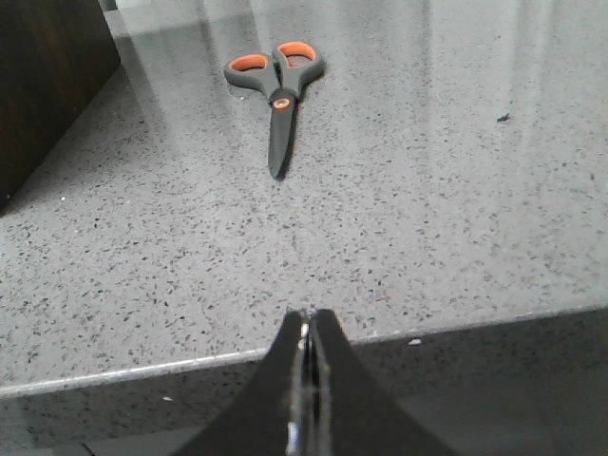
Find the scissors. Give the pixel, then the depth in millimeters.
277,85, 341 millimetres

